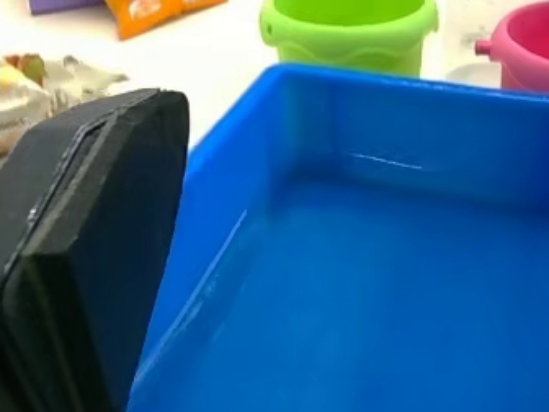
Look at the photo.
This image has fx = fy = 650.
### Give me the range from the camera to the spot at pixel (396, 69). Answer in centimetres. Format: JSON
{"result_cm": 36.5}

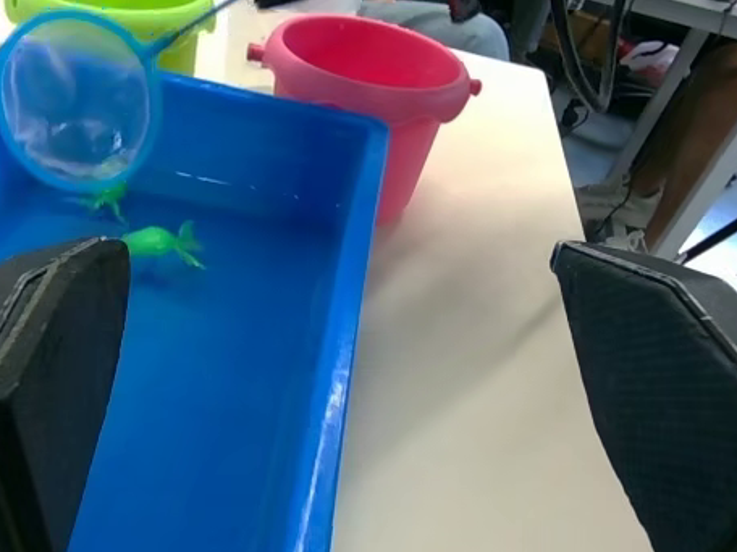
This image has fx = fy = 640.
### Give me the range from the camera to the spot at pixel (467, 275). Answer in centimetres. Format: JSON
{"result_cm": 35.3}

